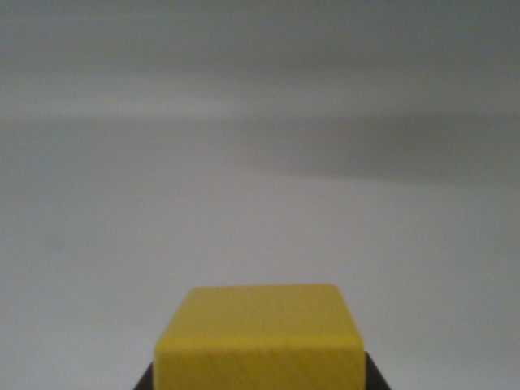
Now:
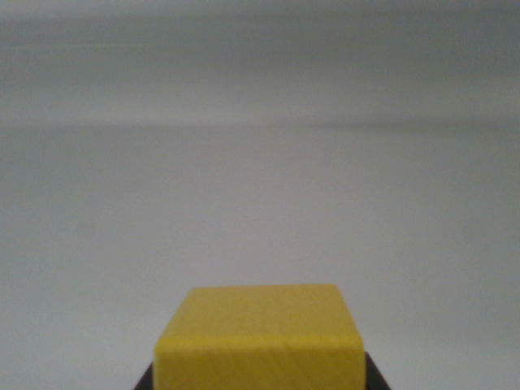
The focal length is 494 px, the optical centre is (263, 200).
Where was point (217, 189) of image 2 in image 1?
[205, 194]
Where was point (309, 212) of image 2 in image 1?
[314, 221]
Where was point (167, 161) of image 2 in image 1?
[147, 160]
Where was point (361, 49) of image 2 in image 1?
[375, 28]
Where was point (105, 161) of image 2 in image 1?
[73, 160]
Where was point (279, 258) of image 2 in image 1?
[278, 275]
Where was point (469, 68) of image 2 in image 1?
[503, 51]
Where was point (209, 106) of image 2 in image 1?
[195, 95]
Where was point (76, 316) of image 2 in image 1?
[41, 342]
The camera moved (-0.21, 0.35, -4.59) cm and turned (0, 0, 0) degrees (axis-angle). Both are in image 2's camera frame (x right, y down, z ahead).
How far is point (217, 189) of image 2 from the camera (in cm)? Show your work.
In image 1: (205, 194)
Lens distortion: small
Corrected for the turn = (205, 194) rotated by (0, 0, 0) degrees = (205, 194)
Parallax in x = 205 − 217 = -12 px
Pixels from centre = 205 − 263 = -58 px
Depth = (focal length × move right − pixels from centre × move ahead) ÷ parallax = (494 × (-0.21) − (-58) × (-4.59)) ÷ (-12) = (-103.74 − 266.22) ÷ (-12) = -369.96 ÷ (-12) = 30.8 cm
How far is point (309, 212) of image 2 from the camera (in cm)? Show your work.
In image 1: (314, 221)
Lens distortion: small
Corrected for the turn = (314, 221) rotated by (0, 0, 0) degrees = (314, 221)
Parallax in y = 221 − 212 = 9 px, too small to triangulate
Depth ≈ 30.8 cm
